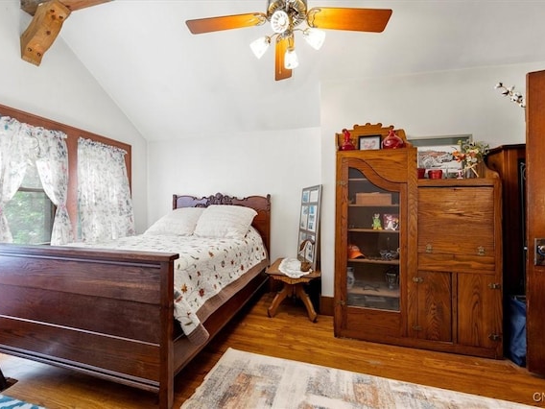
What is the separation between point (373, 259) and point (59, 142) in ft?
11.4

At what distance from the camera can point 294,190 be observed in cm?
338

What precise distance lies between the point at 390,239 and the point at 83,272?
7.51ft

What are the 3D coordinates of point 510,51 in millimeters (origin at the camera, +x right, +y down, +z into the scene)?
(2100, -1350, 2310)

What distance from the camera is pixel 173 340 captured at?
1363 mm

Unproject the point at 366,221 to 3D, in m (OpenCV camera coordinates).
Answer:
(0.84, 0.15, 2.33)

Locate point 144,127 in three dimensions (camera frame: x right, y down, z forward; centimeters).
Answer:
(-194, -117, 379)

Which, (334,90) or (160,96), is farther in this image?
(160,96)

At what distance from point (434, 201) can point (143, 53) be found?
10.7 ft

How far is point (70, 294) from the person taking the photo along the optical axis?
1.49 metres

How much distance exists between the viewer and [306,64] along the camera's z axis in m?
2.64

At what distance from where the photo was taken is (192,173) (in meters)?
3.82

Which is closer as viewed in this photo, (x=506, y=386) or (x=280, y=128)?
(x=506, y=386)

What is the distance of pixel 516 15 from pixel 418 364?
2825mm

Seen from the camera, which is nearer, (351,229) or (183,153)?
(351,229)

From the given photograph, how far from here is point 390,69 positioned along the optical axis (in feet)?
8.39

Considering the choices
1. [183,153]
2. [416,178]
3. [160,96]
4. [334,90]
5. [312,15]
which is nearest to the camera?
[312,15]

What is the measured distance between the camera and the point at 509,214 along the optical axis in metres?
2.12

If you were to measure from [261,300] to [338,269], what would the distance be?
1221 mm

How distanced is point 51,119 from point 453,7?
394 centimetres

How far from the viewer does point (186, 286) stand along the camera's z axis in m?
1.61

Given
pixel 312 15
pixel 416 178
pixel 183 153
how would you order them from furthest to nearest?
1. pixel 183 153
2. pixel 416 178
3. pixel 312 15

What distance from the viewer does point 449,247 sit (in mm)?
2080
